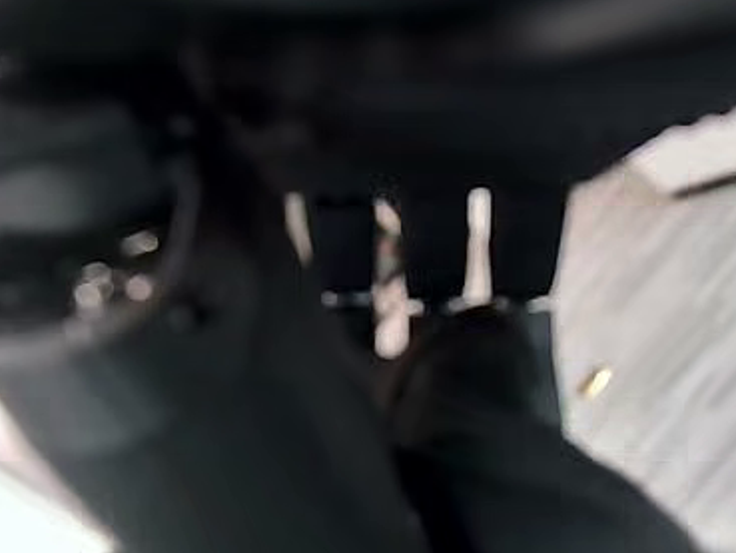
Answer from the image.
How far does point 501,522 sit from point 112,386, in cm? -> 6.2 cm
Of the two, point 170,138 and point 501,522, which is closest to the camera? -> Point 170,138
Let me know the depth of point 314,370. (in cm) -> 7.8 cm
How much distance separates the camera from point 304,114, in cm? -> 7.4 cm
Depth estimate for point 148,340, please. (in cm) -> 6.7 cm
What is the depth value of point 228,130, in cm? -> 7.7 cm
What's the distance to point 112,386 from the camera position, in cm? -> 6.9 cm
